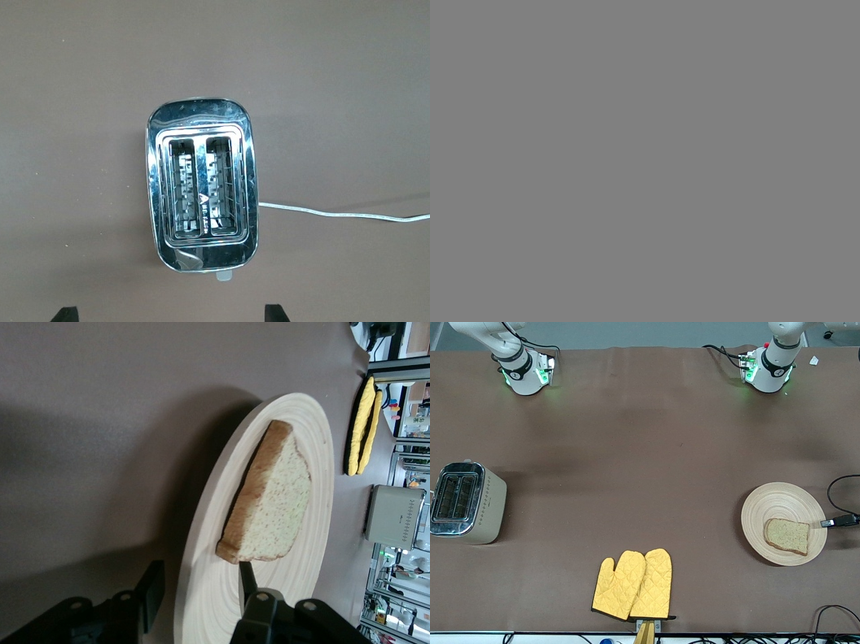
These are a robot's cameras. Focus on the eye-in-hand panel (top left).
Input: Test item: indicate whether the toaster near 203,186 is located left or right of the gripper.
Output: right
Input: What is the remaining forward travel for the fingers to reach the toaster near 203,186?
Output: I'd say 28.6 cm.
